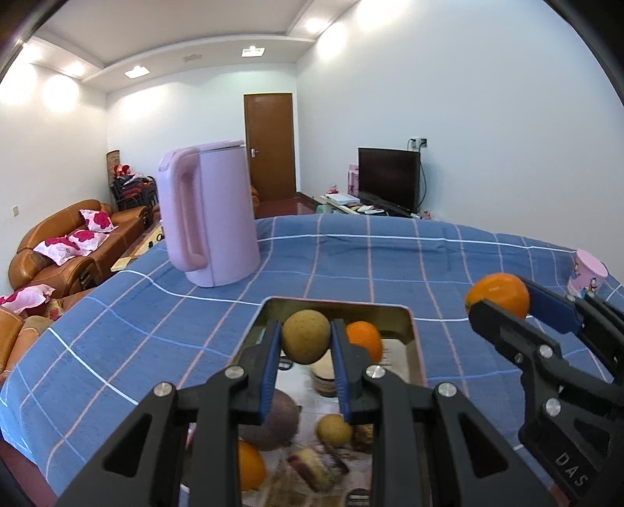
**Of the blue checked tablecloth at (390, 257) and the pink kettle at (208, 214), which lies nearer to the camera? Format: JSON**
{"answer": "pink kettle"}

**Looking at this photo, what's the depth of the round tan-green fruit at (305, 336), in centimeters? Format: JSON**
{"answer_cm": 10.5}

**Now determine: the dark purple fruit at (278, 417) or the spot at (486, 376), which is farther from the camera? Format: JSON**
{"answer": "spot at (486, 376)"}

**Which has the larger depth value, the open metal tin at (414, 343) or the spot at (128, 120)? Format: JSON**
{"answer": "spot at (128, 120)"}

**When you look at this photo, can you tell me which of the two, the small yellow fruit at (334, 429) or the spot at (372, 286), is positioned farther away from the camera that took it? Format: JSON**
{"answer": "spot at (372, 286)"}

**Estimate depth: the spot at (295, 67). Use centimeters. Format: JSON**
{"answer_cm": 325.6}

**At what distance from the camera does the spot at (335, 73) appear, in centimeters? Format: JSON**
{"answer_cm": 217.7}

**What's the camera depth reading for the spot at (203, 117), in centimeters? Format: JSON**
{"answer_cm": 318.3}

